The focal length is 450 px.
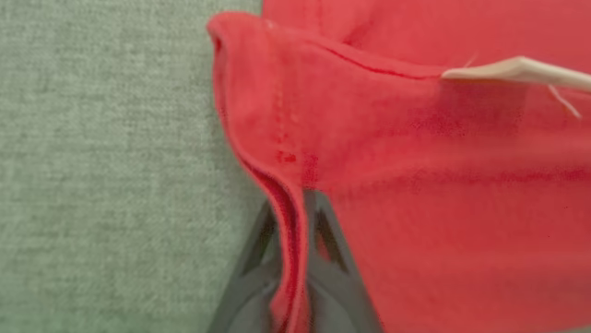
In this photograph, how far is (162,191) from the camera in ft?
0.326

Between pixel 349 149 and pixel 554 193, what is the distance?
58 millimetres

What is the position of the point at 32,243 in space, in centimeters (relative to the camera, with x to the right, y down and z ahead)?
(-5.5, 1.6, 9.0)

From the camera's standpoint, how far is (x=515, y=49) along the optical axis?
14.0cm

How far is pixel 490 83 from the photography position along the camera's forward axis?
0.124 metres

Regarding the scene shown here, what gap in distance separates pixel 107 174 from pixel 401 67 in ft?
0.261

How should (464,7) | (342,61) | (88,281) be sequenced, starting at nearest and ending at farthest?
(88,281) → (342,61) → (464,7)

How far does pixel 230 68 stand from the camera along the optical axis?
0.110m

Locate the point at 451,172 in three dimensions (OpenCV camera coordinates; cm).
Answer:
(4.0, 0.2, 11.3)

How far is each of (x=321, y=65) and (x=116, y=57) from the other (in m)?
0.051

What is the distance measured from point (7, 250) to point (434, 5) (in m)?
0.134

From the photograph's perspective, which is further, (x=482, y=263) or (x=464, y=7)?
(x=464, y=7)

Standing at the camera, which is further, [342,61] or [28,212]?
[342,61]

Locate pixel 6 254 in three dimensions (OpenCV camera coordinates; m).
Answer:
(-0.059, 0.018, 0.089)

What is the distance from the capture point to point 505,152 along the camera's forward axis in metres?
0.118

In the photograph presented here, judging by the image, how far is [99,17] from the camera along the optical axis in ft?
0.379

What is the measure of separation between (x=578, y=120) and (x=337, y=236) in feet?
0.282

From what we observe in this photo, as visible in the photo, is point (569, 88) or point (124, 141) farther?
point (569, 88)

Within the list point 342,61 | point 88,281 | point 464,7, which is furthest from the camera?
point 464,7

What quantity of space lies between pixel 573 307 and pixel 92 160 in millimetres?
121

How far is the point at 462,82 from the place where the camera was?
12.3 cm

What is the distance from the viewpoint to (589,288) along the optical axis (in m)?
0.109

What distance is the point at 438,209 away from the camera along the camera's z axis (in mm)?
109
